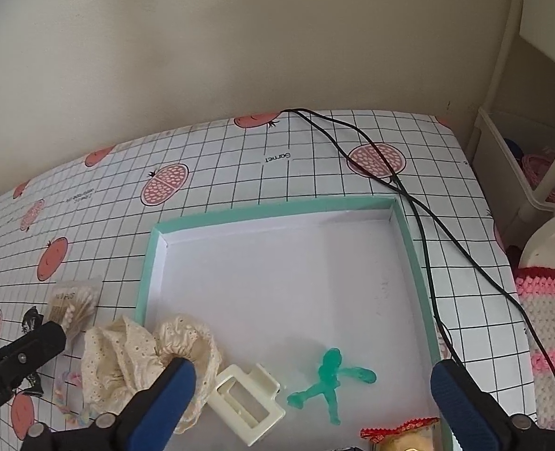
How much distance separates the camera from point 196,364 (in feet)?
0.598

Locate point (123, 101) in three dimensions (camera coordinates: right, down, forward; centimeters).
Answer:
(-27.8, -23.5, 43.6)

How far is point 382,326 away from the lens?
204mm

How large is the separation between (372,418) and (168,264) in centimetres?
22.8

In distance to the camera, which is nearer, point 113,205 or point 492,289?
point 492,289

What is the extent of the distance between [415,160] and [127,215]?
354mm

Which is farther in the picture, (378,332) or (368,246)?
(368,246)

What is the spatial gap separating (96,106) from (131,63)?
0.118 m

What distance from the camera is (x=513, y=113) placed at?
336 mm

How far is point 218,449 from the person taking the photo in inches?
6.52

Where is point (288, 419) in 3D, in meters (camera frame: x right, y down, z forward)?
(0.005, 0.138, 0.174)

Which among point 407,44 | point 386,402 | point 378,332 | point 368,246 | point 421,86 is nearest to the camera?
point 386,402

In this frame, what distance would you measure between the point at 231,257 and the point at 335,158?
16.5 cm

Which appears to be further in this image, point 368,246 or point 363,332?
point 368,246

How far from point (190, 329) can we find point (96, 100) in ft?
1.570

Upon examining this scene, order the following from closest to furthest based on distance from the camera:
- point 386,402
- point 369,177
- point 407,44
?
point 386,402 < point 369,177 < point 407,44

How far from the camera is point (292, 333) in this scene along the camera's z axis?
213 millimetres

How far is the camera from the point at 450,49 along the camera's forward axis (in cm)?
31.6

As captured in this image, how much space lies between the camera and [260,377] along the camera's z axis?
0.170m

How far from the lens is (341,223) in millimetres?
266

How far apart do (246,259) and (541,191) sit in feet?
1.121

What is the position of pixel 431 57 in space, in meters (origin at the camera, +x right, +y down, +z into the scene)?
(0.215, -0.266, 0.338)

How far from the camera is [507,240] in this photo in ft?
1.020
